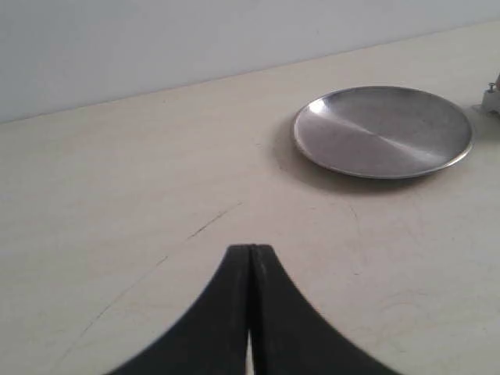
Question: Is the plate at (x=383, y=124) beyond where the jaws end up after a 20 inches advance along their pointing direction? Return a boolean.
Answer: False

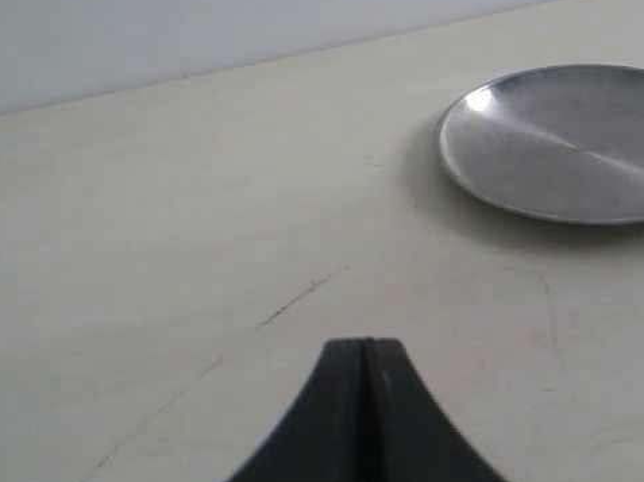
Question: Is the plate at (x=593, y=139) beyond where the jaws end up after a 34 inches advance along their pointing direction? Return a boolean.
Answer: False

